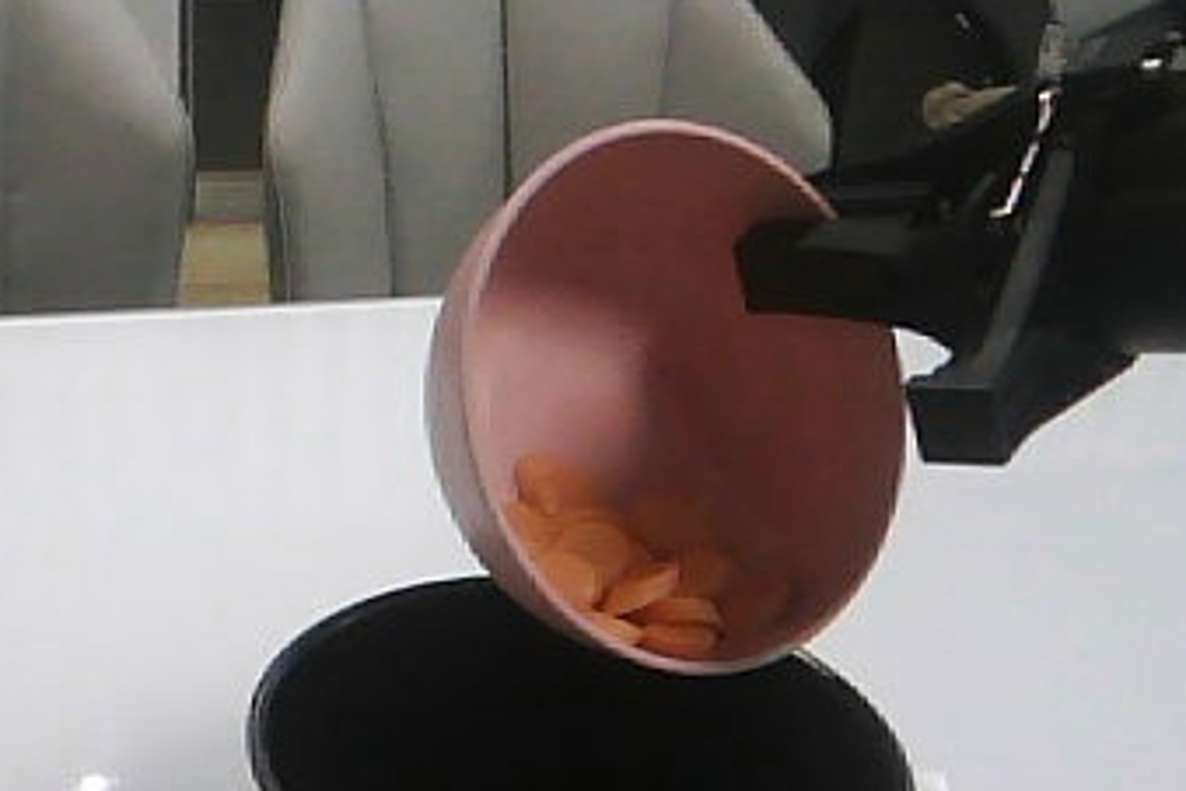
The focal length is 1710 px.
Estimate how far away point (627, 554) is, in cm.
42.4
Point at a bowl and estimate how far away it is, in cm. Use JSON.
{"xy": [669, 442], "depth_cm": 45.0}
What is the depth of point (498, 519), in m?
0.38
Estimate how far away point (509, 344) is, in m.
0.43
